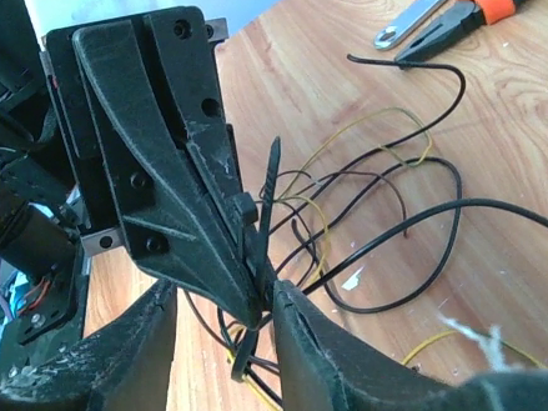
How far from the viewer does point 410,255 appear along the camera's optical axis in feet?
0.938

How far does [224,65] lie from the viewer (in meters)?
0.622

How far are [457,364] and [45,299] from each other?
0.389 metres

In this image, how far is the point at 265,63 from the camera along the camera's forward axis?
1.825 ft

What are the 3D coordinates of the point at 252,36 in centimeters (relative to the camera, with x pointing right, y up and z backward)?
(-2.8, 21.5, -62.8)

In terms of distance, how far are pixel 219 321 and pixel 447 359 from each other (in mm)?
149

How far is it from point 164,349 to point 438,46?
35.2 cm

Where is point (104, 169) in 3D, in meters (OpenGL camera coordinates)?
(-0.072, 0.015, -0.200)

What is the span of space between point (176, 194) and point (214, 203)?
14 mm

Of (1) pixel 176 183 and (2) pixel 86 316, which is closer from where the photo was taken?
(1) pixel 176 183

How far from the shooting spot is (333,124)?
0.409 metres

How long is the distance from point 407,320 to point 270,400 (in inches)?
3.42

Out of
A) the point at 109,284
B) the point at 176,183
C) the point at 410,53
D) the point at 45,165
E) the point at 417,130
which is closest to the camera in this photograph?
the point at 176,183

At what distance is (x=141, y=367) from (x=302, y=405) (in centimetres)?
3.2

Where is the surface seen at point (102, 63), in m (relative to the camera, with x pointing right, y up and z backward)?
(-0.061, 0.051, -0.169)

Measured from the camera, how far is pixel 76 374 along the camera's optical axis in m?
0.073

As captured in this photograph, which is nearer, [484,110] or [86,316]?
[484,110]

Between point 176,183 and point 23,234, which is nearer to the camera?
point 176,183

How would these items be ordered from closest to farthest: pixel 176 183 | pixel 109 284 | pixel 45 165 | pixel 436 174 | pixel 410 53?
pixel 176 183 → pixel 45 165 → pixel 436 174 → pixel 410 53 → pixel 109 284

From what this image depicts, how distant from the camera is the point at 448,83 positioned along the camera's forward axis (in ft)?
1.204

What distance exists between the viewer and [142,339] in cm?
9.2

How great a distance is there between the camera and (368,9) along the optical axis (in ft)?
1.666

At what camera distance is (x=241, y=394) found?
0.280 meters
